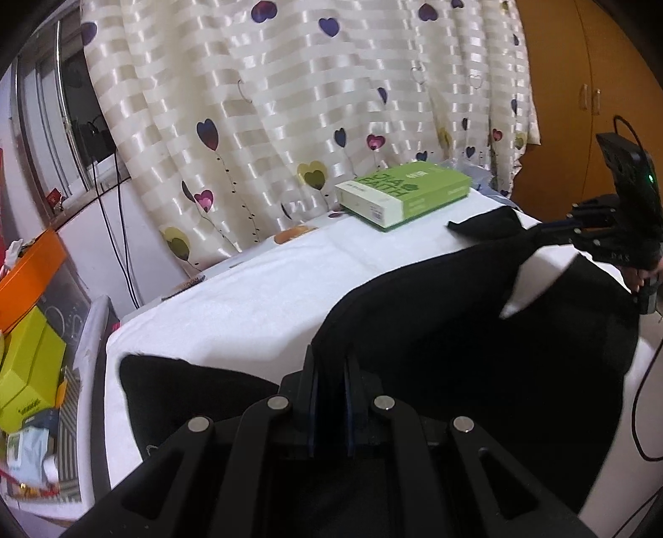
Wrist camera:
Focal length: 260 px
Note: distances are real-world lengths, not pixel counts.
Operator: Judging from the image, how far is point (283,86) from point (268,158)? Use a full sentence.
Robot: Point (283,86) and point (268,158) are 0.161 metres apart.
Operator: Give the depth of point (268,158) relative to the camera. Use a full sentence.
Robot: The camera sees point (268,158) at a depth of 0.461 metres.
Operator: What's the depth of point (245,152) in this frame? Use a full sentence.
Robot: Point (245,152) appears at a camera distance of 0.399 metres.
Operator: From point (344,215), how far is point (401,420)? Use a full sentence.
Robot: Point (401,420) lies at a distance from point (344,215) of about 0.437 metres.
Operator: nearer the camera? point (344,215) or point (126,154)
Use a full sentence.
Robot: Between point (344,215) and point (126,154), the one closer to the camera is point (126,154).
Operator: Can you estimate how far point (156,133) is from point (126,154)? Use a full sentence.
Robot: The vector from point (126,154) to point (156,133) has a length of 0.058 metres.
